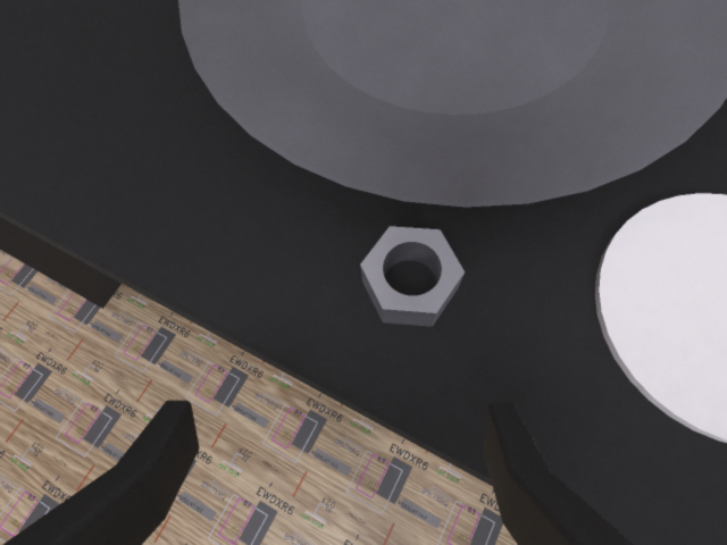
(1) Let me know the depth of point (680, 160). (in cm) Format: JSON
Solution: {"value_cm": 20.6}
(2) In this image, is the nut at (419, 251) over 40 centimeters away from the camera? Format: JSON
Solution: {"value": false}
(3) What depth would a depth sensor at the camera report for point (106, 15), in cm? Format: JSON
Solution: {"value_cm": 25.2}
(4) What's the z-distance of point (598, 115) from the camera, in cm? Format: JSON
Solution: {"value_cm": 20.3}
